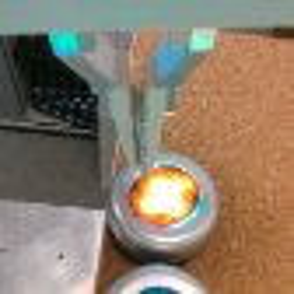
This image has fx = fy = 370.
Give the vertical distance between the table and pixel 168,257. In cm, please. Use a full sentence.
Relative to the table, the height of pixel 168,257 is 2.5 centimetres.
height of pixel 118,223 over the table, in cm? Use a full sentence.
Relative to the table, the height of pixel 118,223 is 3.3 centimetres.
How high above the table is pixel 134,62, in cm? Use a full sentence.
Measured up from the table, pixel 134,62 is at 0.0 centimetres.
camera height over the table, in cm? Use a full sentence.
The camera is 23.9 centimetres above the table.
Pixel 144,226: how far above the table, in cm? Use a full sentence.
Measured up from the table, pixel 144,226 is at 3.8 centimetres.
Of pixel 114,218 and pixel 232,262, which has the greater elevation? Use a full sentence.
Of pixel 114,218 and pixel 232,262, pixel 114,218 is higher.
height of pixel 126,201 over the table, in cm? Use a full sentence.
Measured up from the table, pixel 126,201 is at 3.9 centimetres.
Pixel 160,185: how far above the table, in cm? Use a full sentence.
Relative to the table, the height of pixel 160,185 is 4.2 centimetres.
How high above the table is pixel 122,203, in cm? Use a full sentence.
Measured up from the table, pixel 122,203 is at 3.8 centimetres.
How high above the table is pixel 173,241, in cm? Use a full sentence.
Relative to the table, the height of pixel 173,241 is 3.6 centimetres.
